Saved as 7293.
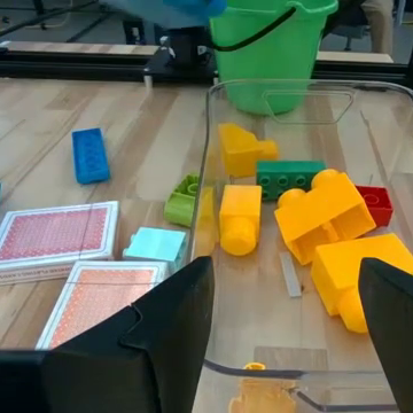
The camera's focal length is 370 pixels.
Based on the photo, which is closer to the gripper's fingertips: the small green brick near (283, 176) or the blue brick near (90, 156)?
The small green brick
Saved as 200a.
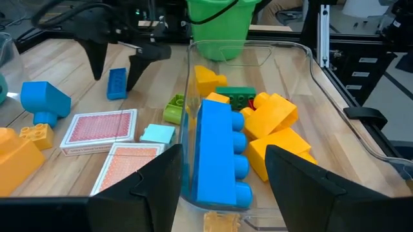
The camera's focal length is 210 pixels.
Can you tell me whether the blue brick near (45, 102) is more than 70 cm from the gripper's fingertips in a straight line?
Nope
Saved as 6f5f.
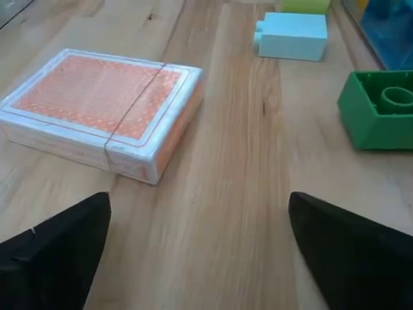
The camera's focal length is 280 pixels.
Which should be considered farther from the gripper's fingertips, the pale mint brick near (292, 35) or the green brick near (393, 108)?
The pale mint brick
